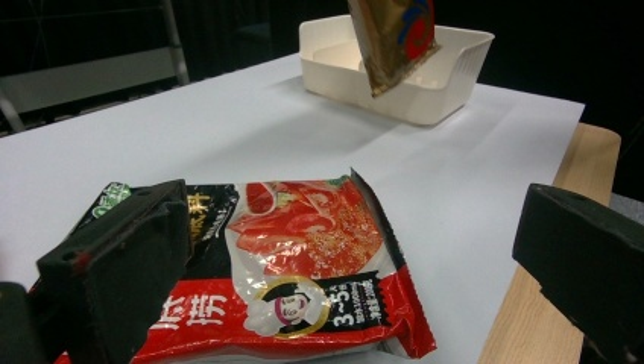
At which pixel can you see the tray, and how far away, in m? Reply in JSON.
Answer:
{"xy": [424, 91], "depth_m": 0.369}

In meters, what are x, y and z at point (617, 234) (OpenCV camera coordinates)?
(0.056, 0.010, 0.062)

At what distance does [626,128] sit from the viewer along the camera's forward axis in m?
0.60

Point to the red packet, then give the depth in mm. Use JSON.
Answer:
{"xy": [304, 257], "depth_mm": 183}

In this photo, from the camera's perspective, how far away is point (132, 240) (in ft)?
0.20

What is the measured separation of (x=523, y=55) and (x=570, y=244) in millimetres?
742

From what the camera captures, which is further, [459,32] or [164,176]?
[459,32]

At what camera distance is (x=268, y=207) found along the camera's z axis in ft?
0.73

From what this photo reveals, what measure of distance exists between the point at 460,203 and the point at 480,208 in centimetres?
1.6

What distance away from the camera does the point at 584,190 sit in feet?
1.06

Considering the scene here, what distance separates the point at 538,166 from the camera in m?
0.33

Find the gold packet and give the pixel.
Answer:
[391, 38]

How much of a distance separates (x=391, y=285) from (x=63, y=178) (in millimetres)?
311

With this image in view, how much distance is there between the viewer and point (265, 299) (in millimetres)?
166

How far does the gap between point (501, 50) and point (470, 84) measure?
1.174 feet

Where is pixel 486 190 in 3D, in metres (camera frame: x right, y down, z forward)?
(0.150, 0.008, 0.296)

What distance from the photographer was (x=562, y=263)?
0.07m

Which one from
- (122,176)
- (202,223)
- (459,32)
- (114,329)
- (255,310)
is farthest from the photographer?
(459,32)

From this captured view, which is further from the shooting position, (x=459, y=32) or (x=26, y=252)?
(x=459, y=32)

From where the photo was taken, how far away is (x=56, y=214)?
0.855ft
